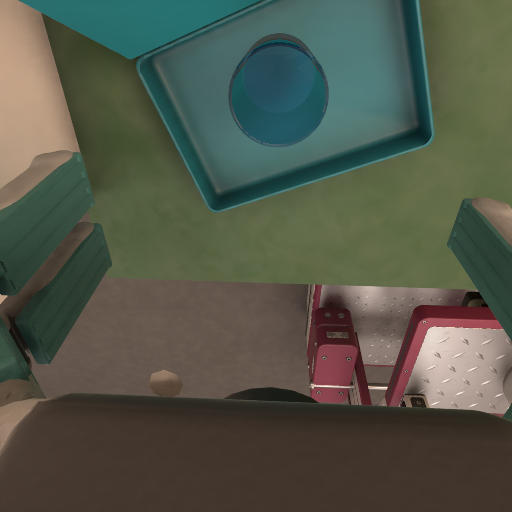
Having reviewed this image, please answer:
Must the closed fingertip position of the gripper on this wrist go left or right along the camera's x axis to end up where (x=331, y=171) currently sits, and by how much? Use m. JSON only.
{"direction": "right", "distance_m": 0.059}

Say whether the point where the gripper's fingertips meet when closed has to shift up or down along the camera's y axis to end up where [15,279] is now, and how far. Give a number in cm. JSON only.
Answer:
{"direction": "down", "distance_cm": 1.9}

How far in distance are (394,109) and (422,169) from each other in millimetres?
66

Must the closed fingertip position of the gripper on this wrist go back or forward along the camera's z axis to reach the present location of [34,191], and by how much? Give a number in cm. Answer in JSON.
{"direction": "back", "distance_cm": 3.3}

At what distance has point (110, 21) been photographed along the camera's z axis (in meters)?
0.22

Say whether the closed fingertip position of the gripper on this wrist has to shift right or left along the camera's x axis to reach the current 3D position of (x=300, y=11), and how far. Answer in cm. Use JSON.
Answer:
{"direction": "right", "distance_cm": 2.7}

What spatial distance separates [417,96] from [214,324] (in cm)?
145.2

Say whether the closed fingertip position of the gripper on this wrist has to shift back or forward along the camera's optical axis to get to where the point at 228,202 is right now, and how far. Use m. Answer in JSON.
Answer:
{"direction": "forward", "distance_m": 0.229}

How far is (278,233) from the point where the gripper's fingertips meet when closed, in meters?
0.28

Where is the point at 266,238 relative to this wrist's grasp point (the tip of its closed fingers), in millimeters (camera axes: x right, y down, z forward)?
(5, -5, 281)

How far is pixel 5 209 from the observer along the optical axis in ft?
0.30

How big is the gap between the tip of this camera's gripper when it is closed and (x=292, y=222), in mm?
270

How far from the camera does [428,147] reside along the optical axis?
346mm

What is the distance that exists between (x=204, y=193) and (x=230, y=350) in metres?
1.50

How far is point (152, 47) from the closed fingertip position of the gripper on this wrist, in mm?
209

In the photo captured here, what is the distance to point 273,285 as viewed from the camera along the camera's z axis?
1518 mm

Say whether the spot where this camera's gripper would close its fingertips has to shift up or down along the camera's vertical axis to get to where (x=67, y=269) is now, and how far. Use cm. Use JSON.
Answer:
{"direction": "down", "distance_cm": 1.7}

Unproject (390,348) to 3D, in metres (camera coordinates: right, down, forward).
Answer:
(0.469, 0.322, 1.347)

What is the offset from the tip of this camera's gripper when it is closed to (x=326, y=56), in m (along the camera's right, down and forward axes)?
(0.049, -0.143, 0.172)

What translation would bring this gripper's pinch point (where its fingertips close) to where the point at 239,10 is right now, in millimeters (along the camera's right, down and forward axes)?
(-17, -154, 131)
